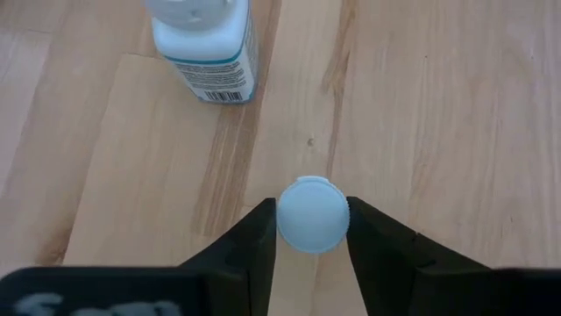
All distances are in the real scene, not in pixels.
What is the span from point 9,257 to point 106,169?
7.1 cm

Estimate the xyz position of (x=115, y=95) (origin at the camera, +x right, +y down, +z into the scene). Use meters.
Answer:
(-0.102, -0.039, 0.173)

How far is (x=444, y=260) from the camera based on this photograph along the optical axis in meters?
0.060

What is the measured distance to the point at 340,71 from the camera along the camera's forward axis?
173 mm

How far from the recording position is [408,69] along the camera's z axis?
0.173 m

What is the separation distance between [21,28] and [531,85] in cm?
32.2

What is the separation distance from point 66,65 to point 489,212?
0.269 metres

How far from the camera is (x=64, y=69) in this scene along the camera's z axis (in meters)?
0.176

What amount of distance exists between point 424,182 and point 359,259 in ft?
0.315

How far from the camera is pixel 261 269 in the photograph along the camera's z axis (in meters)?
0.072

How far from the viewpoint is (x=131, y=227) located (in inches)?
6.30

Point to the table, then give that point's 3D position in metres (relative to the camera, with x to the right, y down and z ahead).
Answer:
(438, 132), at (0.093, -0.016, 0.166)

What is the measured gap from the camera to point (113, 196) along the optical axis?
0.163 meters

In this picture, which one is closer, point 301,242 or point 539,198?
point 301,242

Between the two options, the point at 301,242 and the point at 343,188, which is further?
the point at 343,188

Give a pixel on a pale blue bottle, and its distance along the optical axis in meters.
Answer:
(207, 46), 0.112 meters

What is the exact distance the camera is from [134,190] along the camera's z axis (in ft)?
0.536

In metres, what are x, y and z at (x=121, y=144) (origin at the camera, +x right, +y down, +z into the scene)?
(-0.095, -0.009, 0.168)
